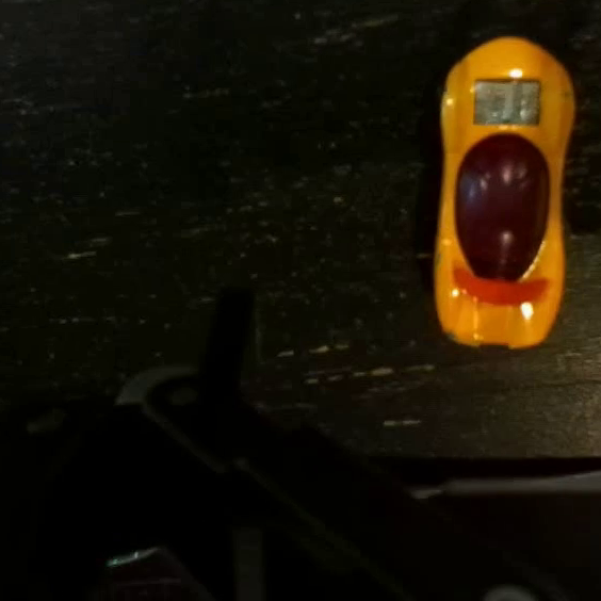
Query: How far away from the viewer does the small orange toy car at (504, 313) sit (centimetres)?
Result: Around 17.9 centimetres.
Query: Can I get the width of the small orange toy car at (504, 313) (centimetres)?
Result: 2.8 centimetres or so.
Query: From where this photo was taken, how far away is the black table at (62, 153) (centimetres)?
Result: Close to 20.9 centimetres.
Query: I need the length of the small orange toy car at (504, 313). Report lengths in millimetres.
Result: My estimate is 71 millimetres.
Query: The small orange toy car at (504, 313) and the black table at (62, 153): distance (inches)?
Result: Roughly 4.8 inches.
